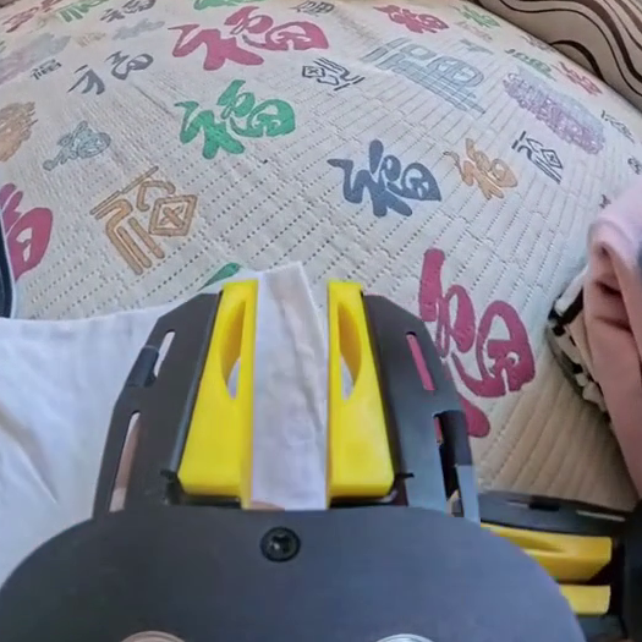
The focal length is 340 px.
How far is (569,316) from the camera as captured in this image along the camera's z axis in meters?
0.21

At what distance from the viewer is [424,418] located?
3.06 inches

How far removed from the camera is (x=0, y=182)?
0.26 metres

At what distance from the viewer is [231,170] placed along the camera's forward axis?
0.28 meters

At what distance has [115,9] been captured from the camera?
446 millimetres

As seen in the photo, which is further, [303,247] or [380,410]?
[303,247]

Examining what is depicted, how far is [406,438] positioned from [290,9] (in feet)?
2.25

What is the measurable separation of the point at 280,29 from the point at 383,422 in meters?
0.57

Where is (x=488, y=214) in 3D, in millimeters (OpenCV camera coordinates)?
(159, -95, 292)

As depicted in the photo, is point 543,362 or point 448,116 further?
point 448,116

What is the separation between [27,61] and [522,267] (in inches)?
33.31

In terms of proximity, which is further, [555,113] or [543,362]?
[555,113]

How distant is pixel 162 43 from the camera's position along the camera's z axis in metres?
0.38

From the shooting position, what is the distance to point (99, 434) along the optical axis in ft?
0.62

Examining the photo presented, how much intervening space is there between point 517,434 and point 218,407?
0.23m

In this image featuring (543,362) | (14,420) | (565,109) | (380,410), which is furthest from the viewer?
(565,109)

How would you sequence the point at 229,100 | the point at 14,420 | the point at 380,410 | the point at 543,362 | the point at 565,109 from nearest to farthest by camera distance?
the point at 380,410
the point at 14,420
the point at 543,362
the point at 229,100
the point at 565,109

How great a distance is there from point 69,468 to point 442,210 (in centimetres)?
35.6

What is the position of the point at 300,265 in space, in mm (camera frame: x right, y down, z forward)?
(-15, -41, 253)

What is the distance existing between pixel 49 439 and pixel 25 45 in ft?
2.67

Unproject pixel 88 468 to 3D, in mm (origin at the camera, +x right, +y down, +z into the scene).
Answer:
(-150, 104, 186)

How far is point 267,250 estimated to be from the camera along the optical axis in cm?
25.5

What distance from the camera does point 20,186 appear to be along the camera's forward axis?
25.7 centimetres
